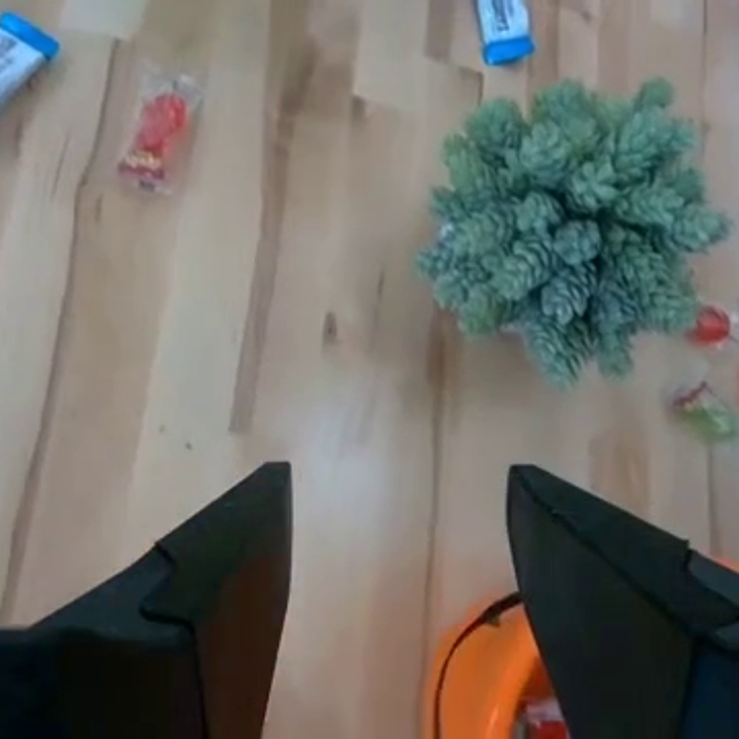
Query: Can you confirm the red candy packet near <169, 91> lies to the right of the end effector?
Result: no
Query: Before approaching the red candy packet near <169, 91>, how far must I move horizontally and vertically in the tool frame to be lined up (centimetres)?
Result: left by 11.2 cm, up by 8.0 cm
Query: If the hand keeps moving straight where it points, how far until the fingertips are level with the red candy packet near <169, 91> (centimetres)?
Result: 32.2 cm
